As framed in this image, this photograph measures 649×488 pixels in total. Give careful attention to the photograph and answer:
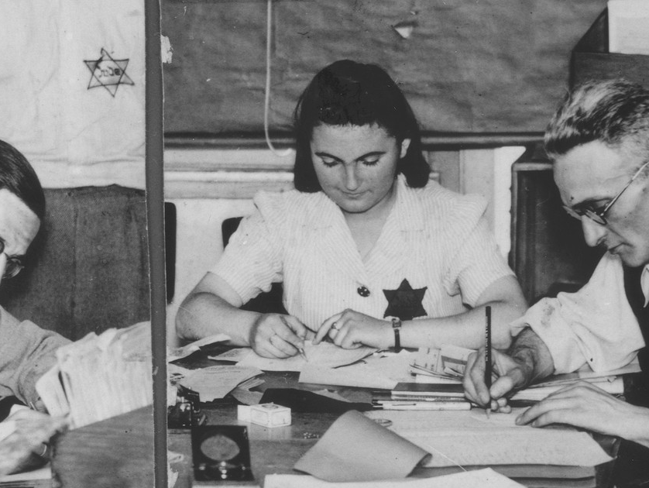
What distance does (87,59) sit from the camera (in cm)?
175

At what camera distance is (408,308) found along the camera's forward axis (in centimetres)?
203

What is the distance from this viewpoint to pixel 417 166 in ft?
6.51

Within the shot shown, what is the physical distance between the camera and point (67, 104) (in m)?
1.76

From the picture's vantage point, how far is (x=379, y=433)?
170 cm

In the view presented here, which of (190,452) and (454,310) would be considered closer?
(190,452)

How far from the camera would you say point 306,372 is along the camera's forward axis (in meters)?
1.91

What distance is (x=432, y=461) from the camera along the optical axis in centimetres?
167

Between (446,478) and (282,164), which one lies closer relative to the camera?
(446,478)

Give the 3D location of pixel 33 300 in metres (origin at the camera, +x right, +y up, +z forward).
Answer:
(-0.51, -0.10, 1.80)

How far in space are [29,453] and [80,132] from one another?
1.82ft

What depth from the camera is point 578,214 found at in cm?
184

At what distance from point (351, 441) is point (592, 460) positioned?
0.38m

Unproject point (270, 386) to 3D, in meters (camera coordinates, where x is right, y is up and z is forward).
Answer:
(-0.10, -0.26, 1.85)

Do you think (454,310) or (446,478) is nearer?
(446,478)

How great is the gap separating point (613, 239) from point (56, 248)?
0.97 meters

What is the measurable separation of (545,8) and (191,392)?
922mm

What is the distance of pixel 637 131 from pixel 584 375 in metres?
0.44

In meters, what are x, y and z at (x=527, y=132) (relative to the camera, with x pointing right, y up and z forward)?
(0.37, 0.20, 1.92)

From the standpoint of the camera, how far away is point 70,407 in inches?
70.4

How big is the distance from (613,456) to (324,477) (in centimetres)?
46
